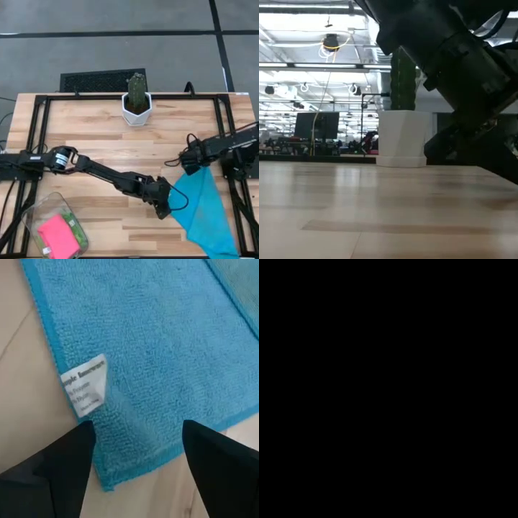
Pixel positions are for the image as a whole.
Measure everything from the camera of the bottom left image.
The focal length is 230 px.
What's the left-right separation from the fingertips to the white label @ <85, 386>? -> 0.9 inches left, roughly.
